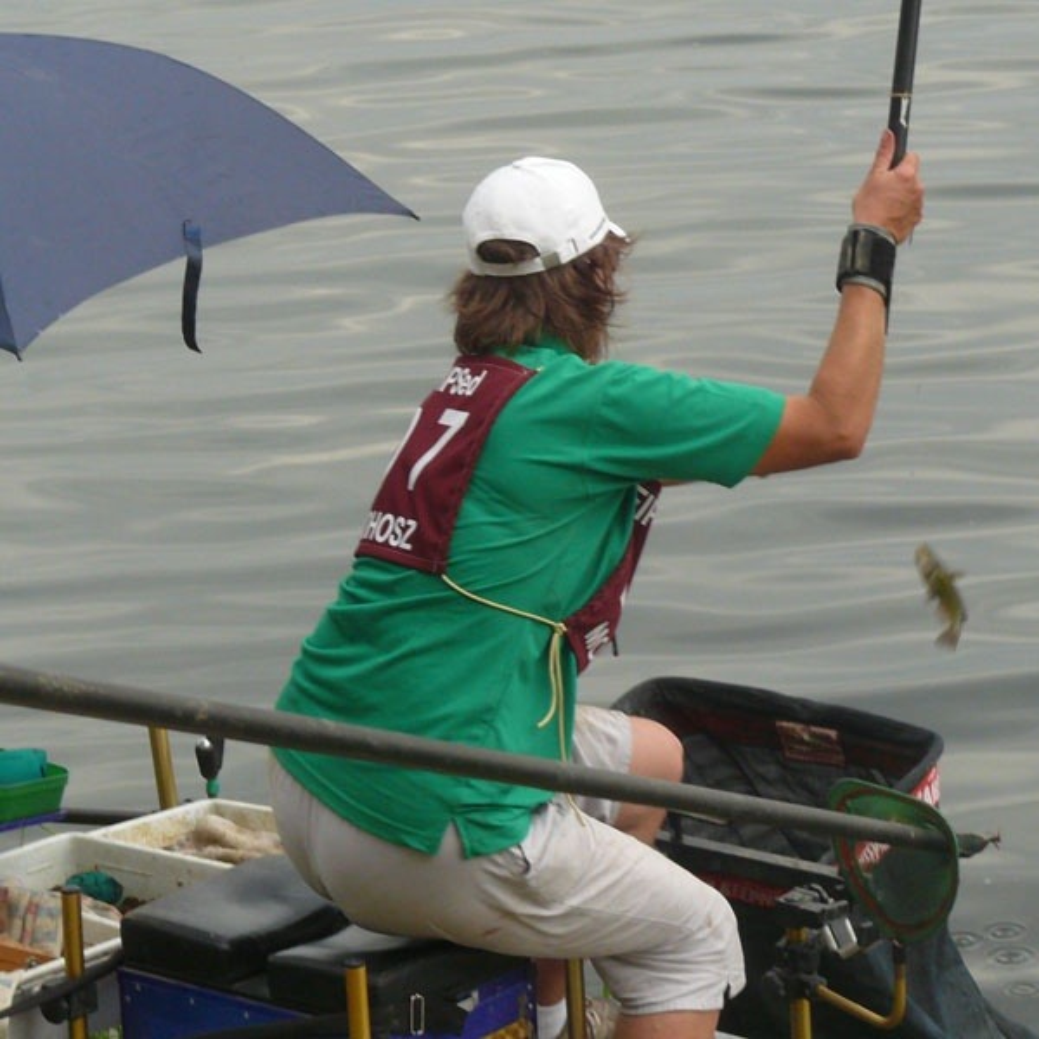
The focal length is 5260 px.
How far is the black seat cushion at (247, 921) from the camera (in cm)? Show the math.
Edge pixels: (125, 965), (305, 883)
Actual span ≈ 29.2 cm
Apparent span = sqrt((305 - 125)^2 + (965 - 883)^2) = 198 px
Distance = focal length * actual span / apparent span = 5260 * 29.2 / 198 = 775.7 cm
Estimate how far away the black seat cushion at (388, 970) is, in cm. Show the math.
Edge pixels: (268, 984), (527, 967)
Actual span ≈ 36.8 cm
Apparent span = sqrt((527 - 268)^2 + (984 - 967)^2) = 260 px
Distance = focal length * actual span / apparent span = 5260 * 36.8 / 260 = 744.5 cm
